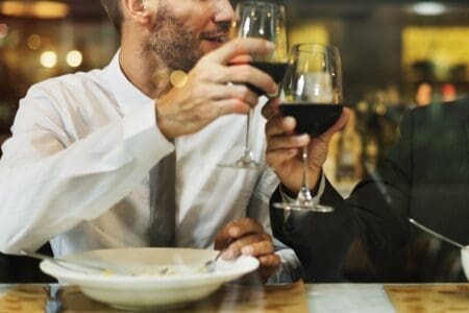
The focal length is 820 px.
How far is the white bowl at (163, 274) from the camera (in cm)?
131.1
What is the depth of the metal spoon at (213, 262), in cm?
149.3
